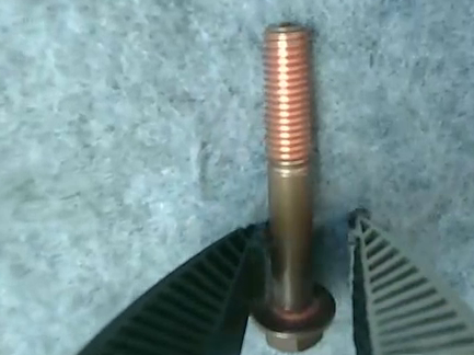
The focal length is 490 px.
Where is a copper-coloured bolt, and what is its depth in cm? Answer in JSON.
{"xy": [296, 313], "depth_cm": 11.5}
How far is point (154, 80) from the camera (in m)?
0.099
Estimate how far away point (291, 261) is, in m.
0.113
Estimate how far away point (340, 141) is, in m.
0.113
